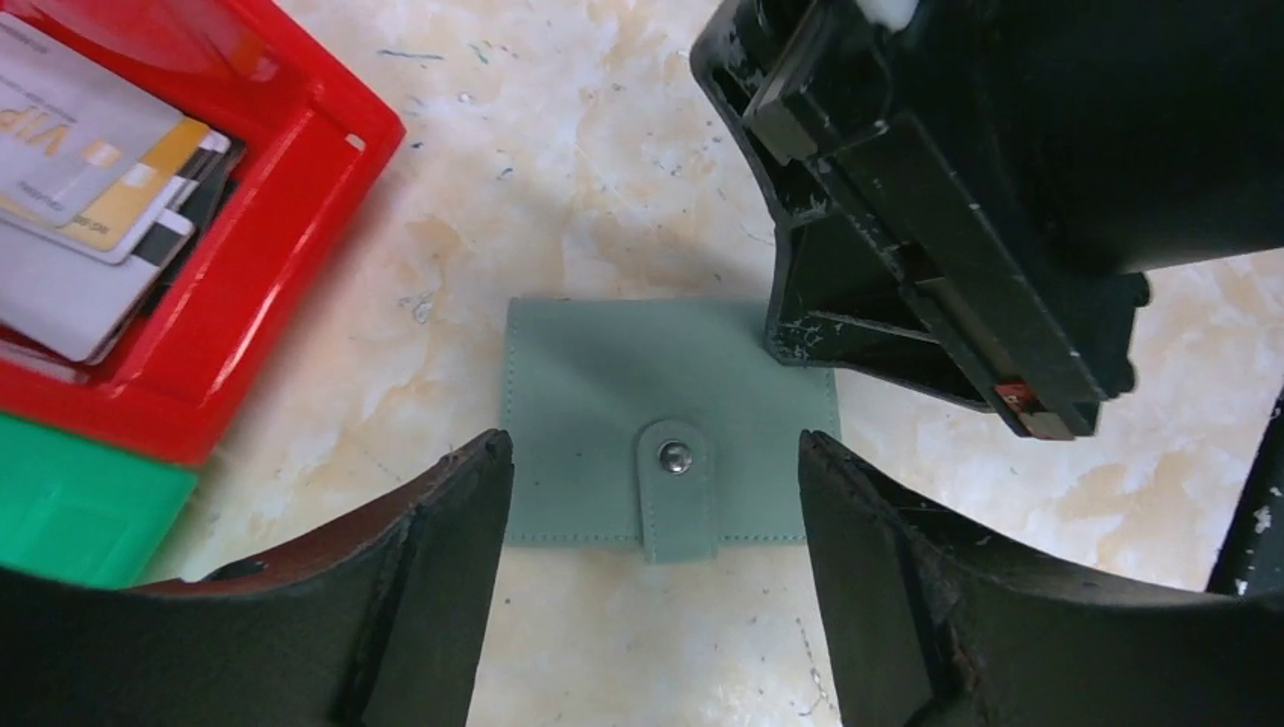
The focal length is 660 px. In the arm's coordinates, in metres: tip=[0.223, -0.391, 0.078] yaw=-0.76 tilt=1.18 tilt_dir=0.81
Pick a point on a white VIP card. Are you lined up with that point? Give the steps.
White VIP card: pixel (82, 121)
Where the gripper would land if lowered vertically: (651, 479)
Gap right in the picture ≈ -0.191 m
Gap up in the picture ≈ 0.117 m
Picture right, in the arm's axes = (cos(yaw), sin(yaw)) = (cos(-0.76), sin(-0.76)) = (0.725, -0.689)
Picture up, in the arm's axes = (-sin(yaw), cos(yaw)) = (0.689, 0.725)
Move = gap right × picture right + gap up × picture up = -0.191 × (0.725, -0.689) + 0.117 × (0.689, 0.725) = (-0.058, 0.216) m
Goal = tip + move = (0.223, -0.391) + (-0.058, 0.216) = (0.165, -0.175) m
Length of the move = √((-0.058)² + 0.216²) = 0.224 m
Lined up (within 0.02 m)? 0.224 ≥ 0.02, so no
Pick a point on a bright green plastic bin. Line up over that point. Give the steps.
Bright green plastic bin: pixel (91, 499)
Where the gripper would land if lowered vertically: (651, 479)
Gap right in the picture ≈ -0.138 m
Gap up in the picture ≈ -0.010 m
Picture right, in the arm's axes = (cos(yaw), sin(yaw)) = (cos(-0.76), sin(-0.76)) = (0.725, -0.689)
Picture up, in the arm's axes = (-sin(yaw), cos(yaw)) = (0.689, 0.725)
Move = gap right × picture right + gap up × picture up = -0.138 × (0.725, -0.689) + (-0.010) × (0.689, 0.725) = (-0.107, 0.088) m
Goal = tip + move = (0.223, -0.391) + (-0.107, 0.088) = (0.116, -0.303) m
Length of the move = √((-0.107)² + 0.088²) = 0.139 m
Lined up already (within 0.02 m)? 0.139 ≥ 0.02, so no
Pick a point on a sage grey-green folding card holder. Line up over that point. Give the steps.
Sage grey-green folding card holder: pixel (657, 415)
Where the gripper would land if lowered vertically: (651, 479)
Gap right in the picture ≈ 0.002 m
Gap up in the picture ≈ 0.021 m
Picture right, in the arm's axes = (cos(yaw), sin(yaw)) = (cos(-0.76), sin(-0.76)) = (0.725, -0.689)
Picture up, in the arm's axes = (-sin(yaw), cos(yaw)) = (0.689, 0.725)
Move = gap right × picture right + gap up × picture up = 0.002 × (0.725, -0.689) + 0.021 × (0.689, 0.725) = (0.016, 0.014) m
Goal = tip + move = (0.223, -0.391) + (0.016, 0.014) = (0.239, -0.377) m
Length of the move = √(0.016² + 0.014²) = 0.021 m
Lined up already (within 0.02 m)? 0.021 ≥ 0.02, so no
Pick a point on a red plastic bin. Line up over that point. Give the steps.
Red plastic bin: pixel (215, 53)
Where the gripper would land if lowered vertically: (651, 479)
Gap right in the picture ≈ -0.132 m
Gap up in the picture ≈ 0.121 m
Picture right, in the arm's axes = (cos(yaw), sin(yaw)) = (cos(-0.76), sin(-0.76)) = (0.725, -0.689)
Picture up, in the arm's axes = (-sin(yaw), cos(yaw)) = (0.689, 0.725)
Move = gap right × picture right + gap up × picture up = -0.132 × (0.725, -0.689) + 0.121 × (0.689, 0.725) = (-0.012, 0.179) m
Goal = tip + move = (0.223, -0.391) + (-0.012, 0.179) = (0.211, -0.212) m
Length of the move = √((-0.012)² + 0.179²) = 0.179 m
Lined up already (within 0.02 m)? 0.179 ≥ 0.02, so no
